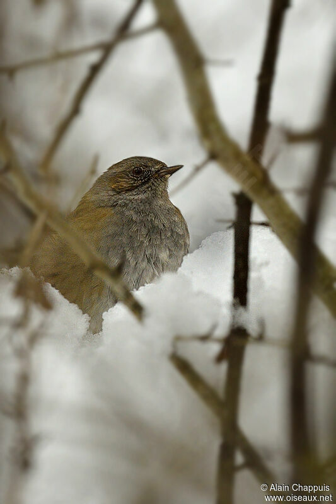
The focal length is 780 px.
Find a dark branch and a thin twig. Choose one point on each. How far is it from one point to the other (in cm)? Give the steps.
Dark branch: pixel (303, 293), depth ≈ 25.7 cm
Thin twig: pixel (222, 414), depth ≈ 29.8 cm
Offset in the image plane ≈ 5.4 cm
Depth offset = 29.8 − 25.7 = 4.1 cm
Total distance = √(offset in the image plane² + depth offset²) = √(5.4² + 4.1²) = 6.8 cm
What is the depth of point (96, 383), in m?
0.33
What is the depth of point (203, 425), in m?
0.31
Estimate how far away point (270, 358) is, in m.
0.32
